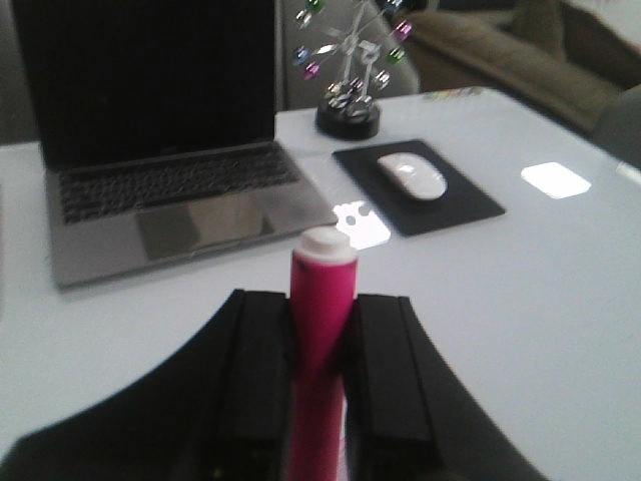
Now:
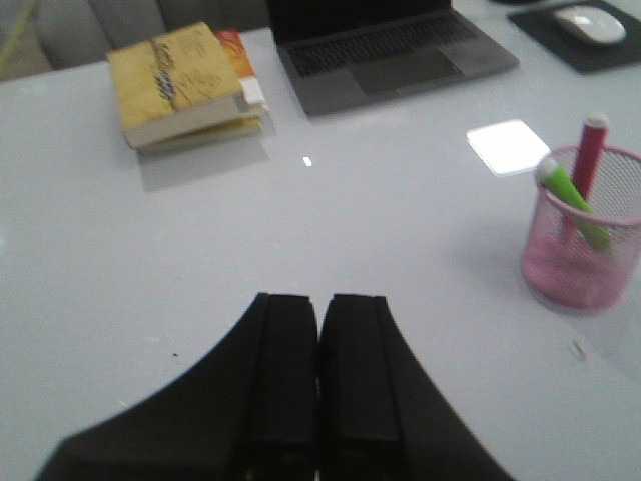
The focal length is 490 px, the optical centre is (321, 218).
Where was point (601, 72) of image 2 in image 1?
[424, 236]
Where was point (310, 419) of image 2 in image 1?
on the gripper
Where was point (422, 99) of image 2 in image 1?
[222, 265]
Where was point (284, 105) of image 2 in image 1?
[31, 267]
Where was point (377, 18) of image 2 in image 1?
[184, 145]
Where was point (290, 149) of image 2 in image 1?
[17, 349]
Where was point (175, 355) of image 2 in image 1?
out of view
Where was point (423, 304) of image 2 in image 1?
out of view
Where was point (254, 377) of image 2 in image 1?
on the gripper
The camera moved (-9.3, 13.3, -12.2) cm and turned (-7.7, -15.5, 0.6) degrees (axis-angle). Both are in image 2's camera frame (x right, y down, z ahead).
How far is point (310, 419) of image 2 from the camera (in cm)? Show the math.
In image 1: it moves with the camera, so can't triangulate
Estimated depth ≈ 7.5 cm
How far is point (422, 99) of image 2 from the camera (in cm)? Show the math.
In image 1: (222, 265)
Lens distortion: small
Corrected for the turn = (222, 265) rotated by (7.7, 15.5, -0.6) degrees = (356, 199)
Parallax in y = 199 - 99 = 100 px
Pixels from centre = 199 - 218 = -19 px
Depth = (focal length × move down - pixels from centre × move ahead) / parallax = (490 × 13.3 - (-19) × (-12.2)) / 100 = (6517 - 231.8) / 100 = 6285.2 / 100 = 62.9 cm
